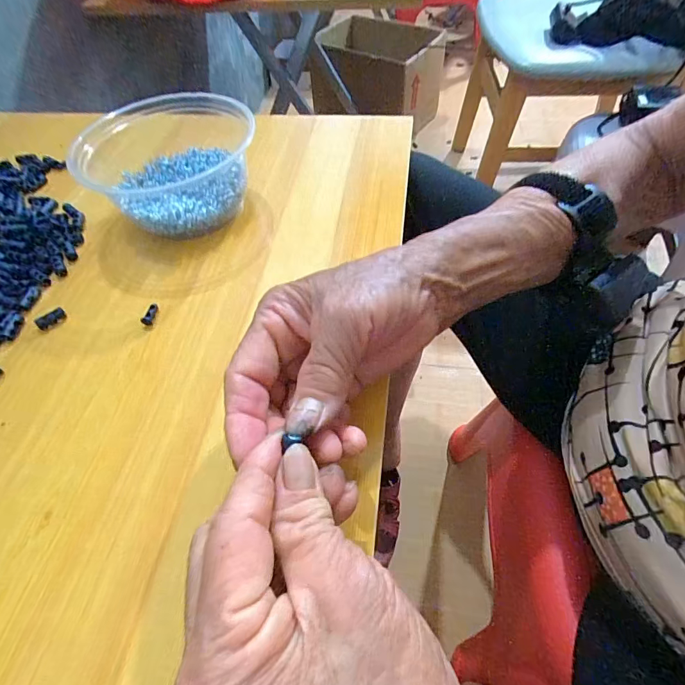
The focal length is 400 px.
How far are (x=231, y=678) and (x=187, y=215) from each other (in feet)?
0.940

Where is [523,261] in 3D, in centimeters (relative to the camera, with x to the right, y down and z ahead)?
(11.0, -4.9, 24.1)

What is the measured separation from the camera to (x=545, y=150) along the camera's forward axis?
0.913m

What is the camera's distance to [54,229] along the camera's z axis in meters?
0.324

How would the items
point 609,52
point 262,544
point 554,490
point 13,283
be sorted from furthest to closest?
point 609,52, point 554,490, point 13,283, point 262,544

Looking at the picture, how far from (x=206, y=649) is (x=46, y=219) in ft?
1.188

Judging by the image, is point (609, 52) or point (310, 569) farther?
point (609, 52)

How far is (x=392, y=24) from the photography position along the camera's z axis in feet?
3.962

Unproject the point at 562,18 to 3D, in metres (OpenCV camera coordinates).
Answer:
(0.425, -0.626, 0.764)

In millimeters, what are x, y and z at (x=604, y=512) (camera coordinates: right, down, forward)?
(165, 107, 249)

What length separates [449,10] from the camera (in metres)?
1.744

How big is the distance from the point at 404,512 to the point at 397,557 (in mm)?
68

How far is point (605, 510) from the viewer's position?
0.249 meters

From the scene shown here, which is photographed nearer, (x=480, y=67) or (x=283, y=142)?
(x=283, y=142)

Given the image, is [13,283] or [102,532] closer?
[102,532]

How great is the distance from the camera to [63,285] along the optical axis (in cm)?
29.6

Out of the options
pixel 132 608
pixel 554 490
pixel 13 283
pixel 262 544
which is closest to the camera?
pixel 262 544

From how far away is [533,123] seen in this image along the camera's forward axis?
1273mm

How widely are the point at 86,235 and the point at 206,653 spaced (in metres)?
0.331

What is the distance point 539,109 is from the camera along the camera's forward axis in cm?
123.0

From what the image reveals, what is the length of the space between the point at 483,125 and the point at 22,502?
137.1cm

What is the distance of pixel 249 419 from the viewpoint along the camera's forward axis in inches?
6.64

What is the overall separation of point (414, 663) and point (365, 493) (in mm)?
94
